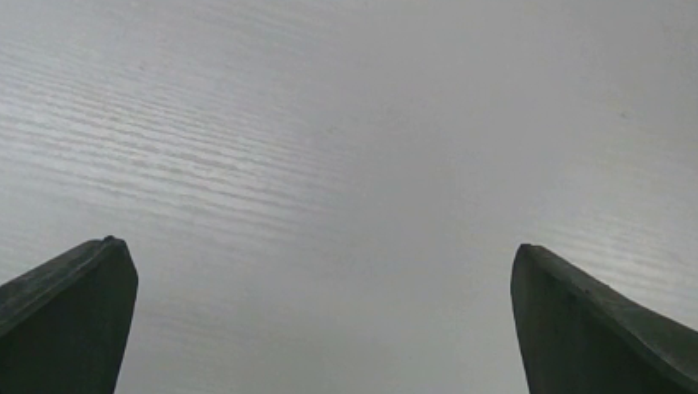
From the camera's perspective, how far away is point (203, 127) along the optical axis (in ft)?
0.913

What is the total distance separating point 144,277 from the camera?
0.882 ft

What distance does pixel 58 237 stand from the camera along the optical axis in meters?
0.261

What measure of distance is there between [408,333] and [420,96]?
0.096 meters

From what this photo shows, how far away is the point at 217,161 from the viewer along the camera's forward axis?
10.98 inches

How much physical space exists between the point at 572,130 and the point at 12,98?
0.226m

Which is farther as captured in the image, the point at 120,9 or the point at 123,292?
the point at 120,9

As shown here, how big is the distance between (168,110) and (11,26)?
0.203 feet

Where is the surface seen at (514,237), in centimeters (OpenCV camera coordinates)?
(6.9, 1.7, 31.3)

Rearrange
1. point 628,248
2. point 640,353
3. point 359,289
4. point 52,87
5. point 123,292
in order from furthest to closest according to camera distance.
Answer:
point 628,248 > point 359,289 > point 52,87 > point 123,292 > point 640,353

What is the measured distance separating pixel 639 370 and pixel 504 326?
22.9cm

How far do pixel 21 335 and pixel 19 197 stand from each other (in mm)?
175

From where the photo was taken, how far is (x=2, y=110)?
0.258 m

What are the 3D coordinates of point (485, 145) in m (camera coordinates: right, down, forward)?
(0.057, -0.022, 0.311)

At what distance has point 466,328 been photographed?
0.997 feet

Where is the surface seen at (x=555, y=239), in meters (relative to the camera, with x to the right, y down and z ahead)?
(0.088, 0.018, 0.319)

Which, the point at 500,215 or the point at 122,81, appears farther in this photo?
the point at 500,215

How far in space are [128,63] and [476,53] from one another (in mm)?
142

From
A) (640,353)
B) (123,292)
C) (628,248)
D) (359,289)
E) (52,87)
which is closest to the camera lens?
(640,353)

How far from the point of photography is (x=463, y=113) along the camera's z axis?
310 millimetres

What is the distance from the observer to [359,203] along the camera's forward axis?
11.58 inches

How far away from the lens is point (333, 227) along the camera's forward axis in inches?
11.44

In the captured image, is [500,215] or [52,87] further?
[500,215]
